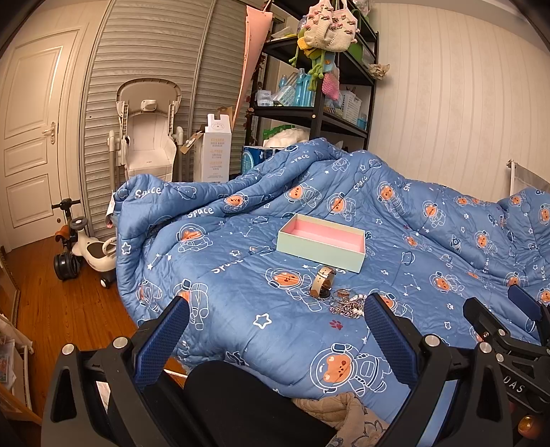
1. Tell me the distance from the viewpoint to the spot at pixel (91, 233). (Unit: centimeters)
118 centimeters
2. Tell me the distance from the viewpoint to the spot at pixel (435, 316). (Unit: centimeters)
32 centimeters
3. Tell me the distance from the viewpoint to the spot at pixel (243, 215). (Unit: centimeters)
66 centimeters
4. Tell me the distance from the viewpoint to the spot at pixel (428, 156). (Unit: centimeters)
123 centimeters
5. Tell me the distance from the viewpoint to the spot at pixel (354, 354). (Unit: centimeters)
24 centimeters
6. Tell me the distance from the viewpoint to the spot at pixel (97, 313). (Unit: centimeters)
81 centimeters
